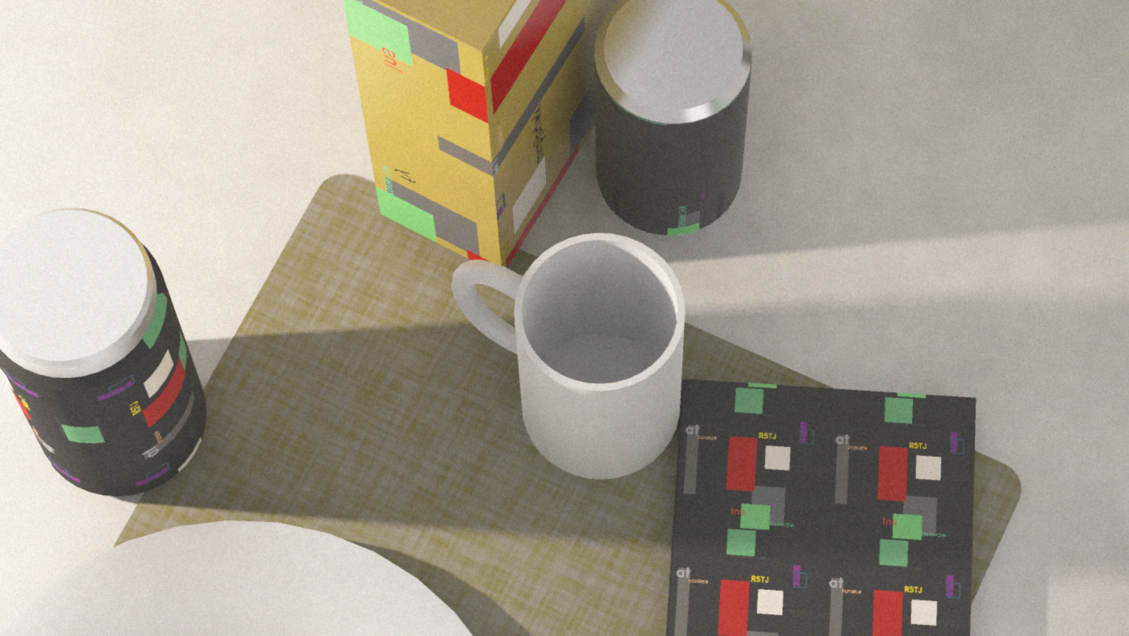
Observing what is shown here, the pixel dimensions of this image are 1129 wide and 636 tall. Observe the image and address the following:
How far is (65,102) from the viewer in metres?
1.381

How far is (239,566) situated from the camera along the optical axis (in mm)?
1280

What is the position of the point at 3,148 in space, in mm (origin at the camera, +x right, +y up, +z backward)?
(-257, 78, -1373)

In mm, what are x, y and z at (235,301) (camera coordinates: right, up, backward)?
(-147, 7, -1342)

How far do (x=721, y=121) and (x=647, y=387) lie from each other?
120 millimetres

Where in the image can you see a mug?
[589, 337]

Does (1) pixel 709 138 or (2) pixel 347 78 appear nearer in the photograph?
(1) pixel 709 138

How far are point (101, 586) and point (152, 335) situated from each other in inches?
5.59

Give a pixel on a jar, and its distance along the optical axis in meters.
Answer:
(97, 353), 1.168 meters

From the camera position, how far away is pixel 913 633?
4.152ft

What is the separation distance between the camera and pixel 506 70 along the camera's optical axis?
1188 millimetres

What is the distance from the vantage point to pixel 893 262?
1.344m

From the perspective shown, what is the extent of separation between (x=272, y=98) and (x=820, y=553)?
1.088 feet

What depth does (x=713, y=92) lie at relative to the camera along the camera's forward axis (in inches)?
48.88

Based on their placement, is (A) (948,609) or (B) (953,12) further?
(B) (953,12)

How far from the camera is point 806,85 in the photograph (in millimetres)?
1379

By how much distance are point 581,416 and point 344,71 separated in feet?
0.788

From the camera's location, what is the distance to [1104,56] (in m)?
1.382
